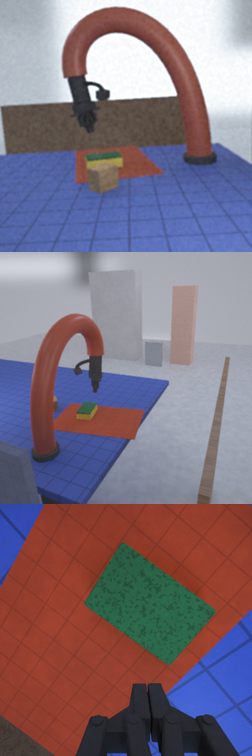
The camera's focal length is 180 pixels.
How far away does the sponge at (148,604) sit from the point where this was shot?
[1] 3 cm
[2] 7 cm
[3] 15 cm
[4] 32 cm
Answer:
3
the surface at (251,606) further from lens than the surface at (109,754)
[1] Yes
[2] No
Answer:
2
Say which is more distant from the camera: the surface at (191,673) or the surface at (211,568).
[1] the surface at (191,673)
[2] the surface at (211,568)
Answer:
1
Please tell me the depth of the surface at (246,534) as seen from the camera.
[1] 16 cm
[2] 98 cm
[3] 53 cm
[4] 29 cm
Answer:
1
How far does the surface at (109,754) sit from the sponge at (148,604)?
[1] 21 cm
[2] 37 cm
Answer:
1
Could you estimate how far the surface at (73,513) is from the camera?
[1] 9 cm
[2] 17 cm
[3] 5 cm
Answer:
2
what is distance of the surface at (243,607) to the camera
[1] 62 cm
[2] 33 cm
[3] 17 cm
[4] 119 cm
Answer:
3
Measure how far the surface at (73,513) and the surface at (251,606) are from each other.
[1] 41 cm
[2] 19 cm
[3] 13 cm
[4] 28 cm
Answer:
2
